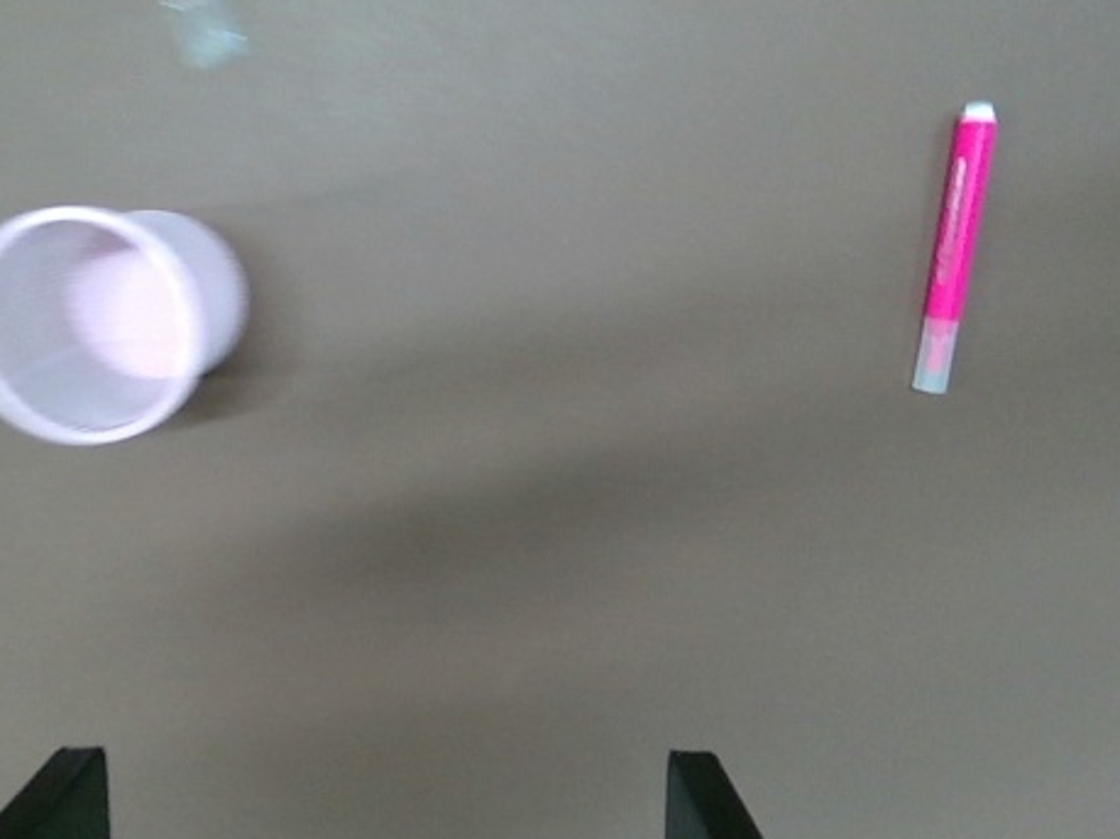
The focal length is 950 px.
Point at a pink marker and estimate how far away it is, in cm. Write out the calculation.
Location: (976, 123)
Endpoints: (930, 392), (981, 103)
Span in the image = √((981 − 930)² + (392 − 103)²) = 293 px
Physical span ≈ 13.3 cm
Distance = focal length × physical span / span in the image = 950 × 13.3 / 293 = 43.1 cm
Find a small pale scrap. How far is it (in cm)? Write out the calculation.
Location: (206, 30)
Endpoints: (177, 38), (233, 14)
Span in the image = √((233 − 177)² + (38 − 14)²) = 61 px
Physical span ≈ 2.6 cm
Distance = focal length × physical span / span in the image = 950 × 2.6 / 61 = 40.5 cm
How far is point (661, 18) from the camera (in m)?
0.41
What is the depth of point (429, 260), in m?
0.43
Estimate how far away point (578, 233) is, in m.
0.43
